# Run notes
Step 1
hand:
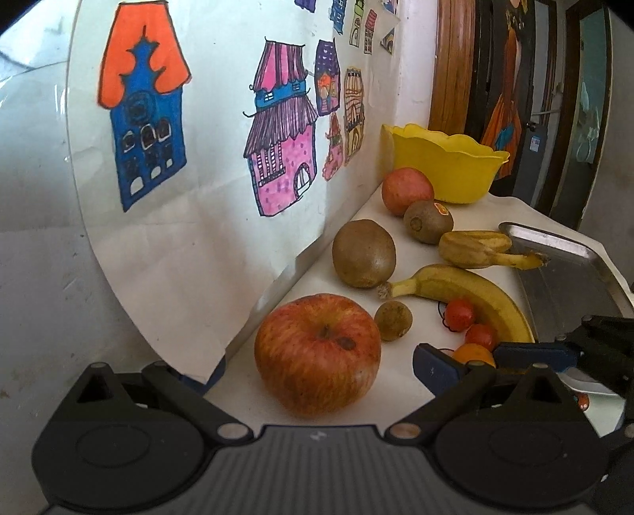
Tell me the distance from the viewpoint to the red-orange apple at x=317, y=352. 0.132 m.
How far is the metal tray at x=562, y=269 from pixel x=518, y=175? 1.633 m.
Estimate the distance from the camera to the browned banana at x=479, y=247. 0.215 m.
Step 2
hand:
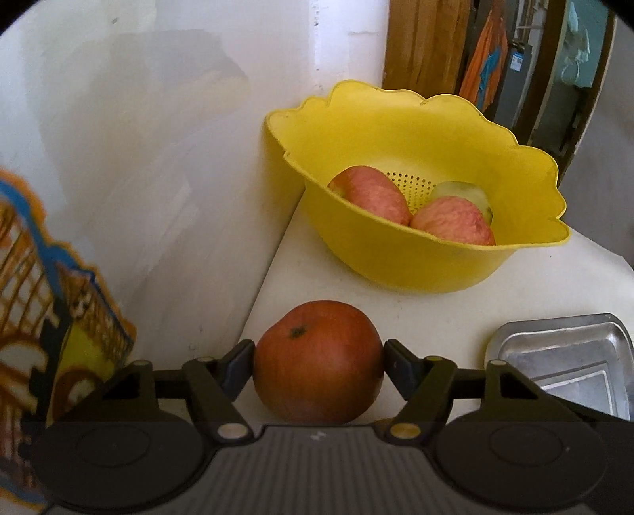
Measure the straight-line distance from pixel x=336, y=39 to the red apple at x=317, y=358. 0.285 m.
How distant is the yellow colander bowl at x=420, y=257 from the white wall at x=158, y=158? 0.136 m.
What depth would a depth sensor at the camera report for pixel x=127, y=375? 0.077 m.
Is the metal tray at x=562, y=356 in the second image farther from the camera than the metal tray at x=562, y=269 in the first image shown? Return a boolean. False
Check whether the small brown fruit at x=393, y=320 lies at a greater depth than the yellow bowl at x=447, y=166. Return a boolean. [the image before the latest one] False
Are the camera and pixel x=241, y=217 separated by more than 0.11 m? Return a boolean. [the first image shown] True
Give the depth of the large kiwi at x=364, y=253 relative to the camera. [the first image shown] 0.234 m.
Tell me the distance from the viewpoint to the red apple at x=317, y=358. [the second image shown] 0.116 m.
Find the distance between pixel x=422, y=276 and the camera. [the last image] 0.177 m.
